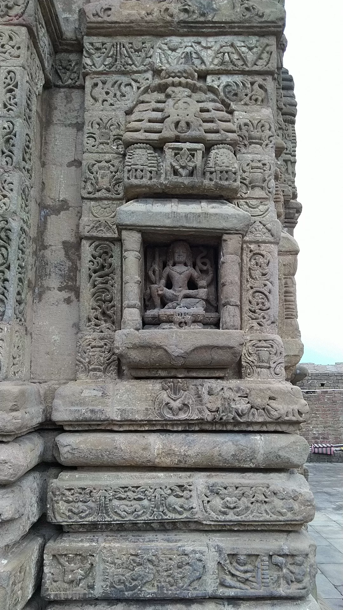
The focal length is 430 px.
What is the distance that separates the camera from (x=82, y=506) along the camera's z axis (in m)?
2.96

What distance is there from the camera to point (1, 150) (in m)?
3.27

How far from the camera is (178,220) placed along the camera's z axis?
3.28 metres

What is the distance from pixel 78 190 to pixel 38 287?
0.95m

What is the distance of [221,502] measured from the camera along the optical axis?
2979mm

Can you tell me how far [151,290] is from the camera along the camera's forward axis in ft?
11.3

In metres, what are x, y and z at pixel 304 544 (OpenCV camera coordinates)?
(0.91, 1.64, 2.96)

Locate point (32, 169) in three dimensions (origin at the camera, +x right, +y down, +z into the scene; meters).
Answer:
(-1.16, -1.13, 3.59)

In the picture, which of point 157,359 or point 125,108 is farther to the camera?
point 125,108

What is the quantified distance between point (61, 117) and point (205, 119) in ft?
4.49

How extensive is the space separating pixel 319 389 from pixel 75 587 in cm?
1477

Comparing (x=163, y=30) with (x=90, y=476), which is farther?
(x=163, y=30)

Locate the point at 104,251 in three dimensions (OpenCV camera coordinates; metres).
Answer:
(-0.56, -0.44, 3.60)

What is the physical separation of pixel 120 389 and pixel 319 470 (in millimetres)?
11276

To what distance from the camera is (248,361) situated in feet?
11.1

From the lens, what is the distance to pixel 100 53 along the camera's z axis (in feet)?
12.6

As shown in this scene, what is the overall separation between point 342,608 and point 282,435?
98.5 inches

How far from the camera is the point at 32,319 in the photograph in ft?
11.9

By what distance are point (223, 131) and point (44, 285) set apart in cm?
201

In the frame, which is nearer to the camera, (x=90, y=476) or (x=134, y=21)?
(x=90, y=476)

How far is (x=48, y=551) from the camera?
2912 mm
